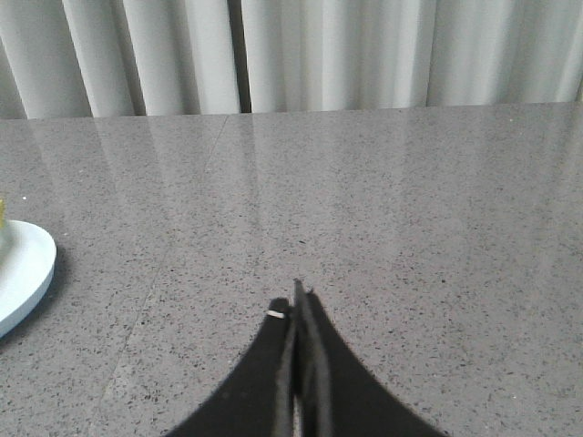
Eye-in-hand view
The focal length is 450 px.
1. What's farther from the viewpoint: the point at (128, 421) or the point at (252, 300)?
the point at (252, 300)
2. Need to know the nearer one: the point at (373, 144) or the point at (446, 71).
the point at (373, 144)
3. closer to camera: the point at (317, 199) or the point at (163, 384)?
the point at (163, 384)
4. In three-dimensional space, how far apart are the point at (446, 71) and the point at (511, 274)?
17.5in
